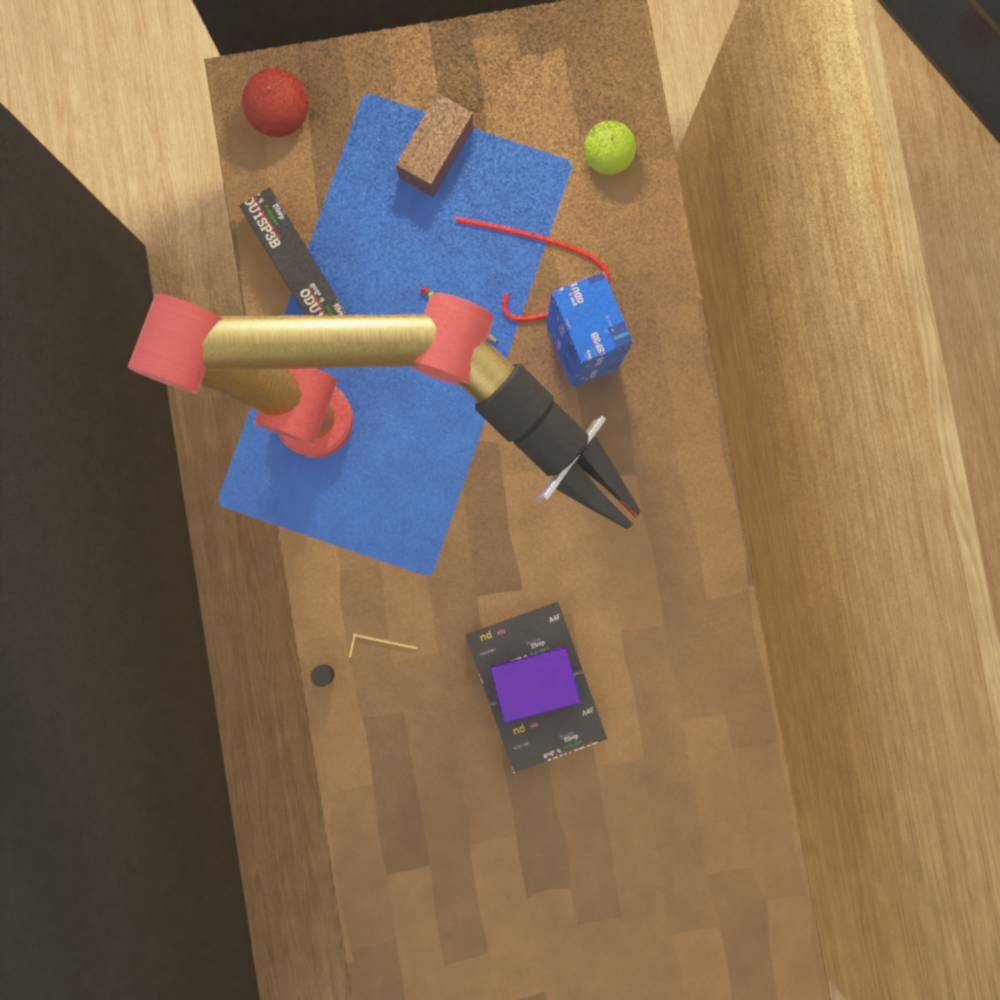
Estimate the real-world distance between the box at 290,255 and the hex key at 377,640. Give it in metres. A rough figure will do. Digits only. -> 0.5
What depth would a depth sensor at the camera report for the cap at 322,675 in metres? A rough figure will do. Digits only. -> 1.6
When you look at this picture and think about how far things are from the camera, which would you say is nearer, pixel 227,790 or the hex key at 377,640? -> hex key at 377,640
